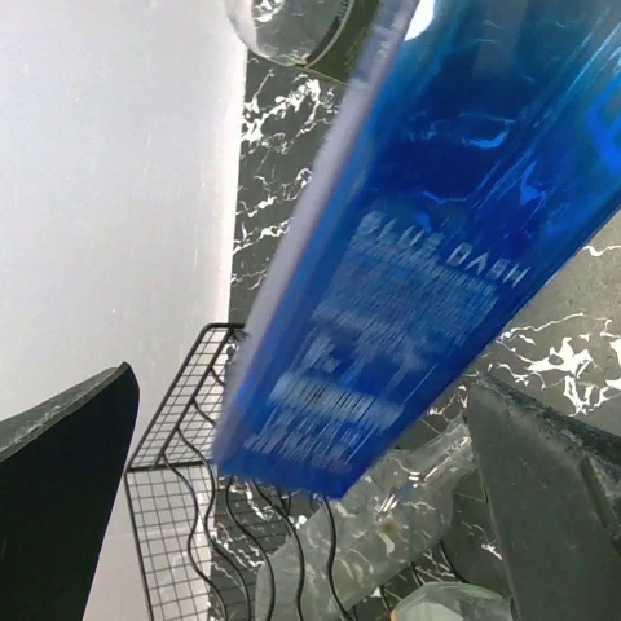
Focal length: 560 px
Should you shift left or right to be lined up with the bottle located at (x=391, y=516)? Use a full sentence.
Answer: With respect to the fingers, the bottle located at (x=391, y=516) is located on the right.
How much approach distance remains between the fingertips and the bottle located at (x=391, y=516)? Use centimetres. Use a full sentence.
Answer: The gripper's remaining advance to be level with the bottle located at (x=391, y=516) is 4.2cm.
